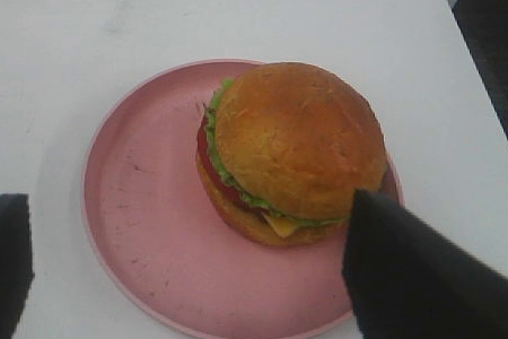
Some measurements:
Give me the fingertip distance to the burger seen at (x=292, y=149). In inches, please. Digits only.
Answer:
7.7
